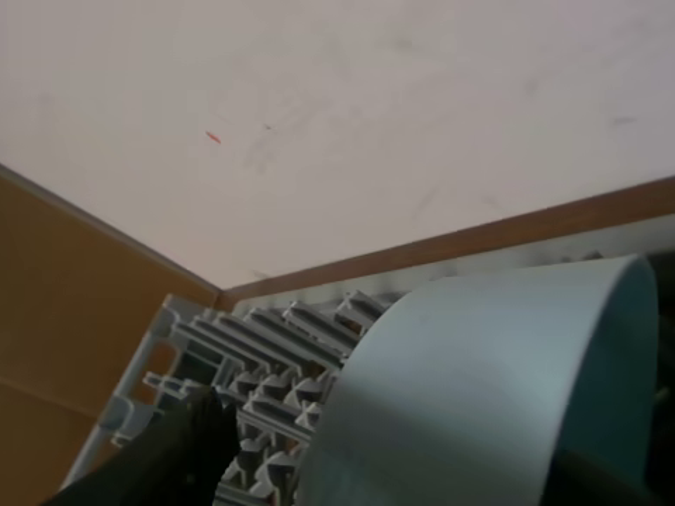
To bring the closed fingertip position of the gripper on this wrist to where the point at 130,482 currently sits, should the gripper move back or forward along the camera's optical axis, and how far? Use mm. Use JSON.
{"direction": "back", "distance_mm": 38}

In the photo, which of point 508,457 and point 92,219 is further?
point 92,219

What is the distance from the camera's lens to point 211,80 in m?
0.287

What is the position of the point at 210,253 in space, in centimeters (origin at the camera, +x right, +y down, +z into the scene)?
(-15.4, 0.1, 54.7)

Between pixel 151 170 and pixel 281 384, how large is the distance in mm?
231

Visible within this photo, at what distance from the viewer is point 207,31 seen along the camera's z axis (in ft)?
0.838

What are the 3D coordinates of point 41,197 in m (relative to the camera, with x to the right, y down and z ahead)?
(-0.364, -0.068, 0.548)

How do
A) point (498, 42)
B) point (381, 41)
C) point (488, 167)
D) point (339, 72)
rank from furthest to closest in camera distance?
point (488, 167)
point (339, 72)
point (381, 41)
point (498, 42)

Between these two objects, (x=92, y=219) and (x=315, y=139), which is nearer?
(x=315, y=139)

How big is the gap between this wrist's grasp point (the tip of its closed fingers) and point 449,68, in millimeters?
185

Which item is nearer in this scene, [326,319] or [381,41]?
[381,41]

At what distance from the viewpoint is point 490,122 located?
240mm

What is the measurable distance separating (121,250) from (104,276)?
3.9cm

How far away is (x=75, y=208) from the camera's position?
568 millimetres

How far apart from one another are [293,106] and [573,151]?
16.0cm

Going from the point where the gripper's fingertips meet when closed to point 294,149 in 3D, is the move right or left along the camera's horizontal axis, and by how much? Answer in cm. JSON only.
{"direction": "left", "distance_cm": 2.7}

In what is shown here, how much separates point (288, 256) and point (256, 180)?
4.69 inches

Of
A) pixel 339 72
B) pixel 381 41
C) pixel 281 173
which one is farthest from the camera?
pixel 281 173

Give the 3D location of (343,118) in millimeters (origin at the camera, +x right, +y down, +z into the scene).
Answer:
(4, -81, 276)

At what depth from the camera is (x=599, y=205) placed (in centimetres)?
24.8

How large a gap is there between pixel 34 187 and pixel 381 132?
0.481 metres

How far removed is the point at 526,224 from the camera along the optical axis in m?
0.281

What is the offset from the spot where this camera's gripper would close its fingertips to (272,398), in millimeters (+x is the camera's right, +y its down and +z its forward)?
(-47, 77, 251)

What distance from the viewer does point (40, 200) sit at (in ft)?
1.794

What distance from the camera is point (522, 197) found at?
277 millimetres

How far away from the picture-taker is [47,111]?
15.52 inches
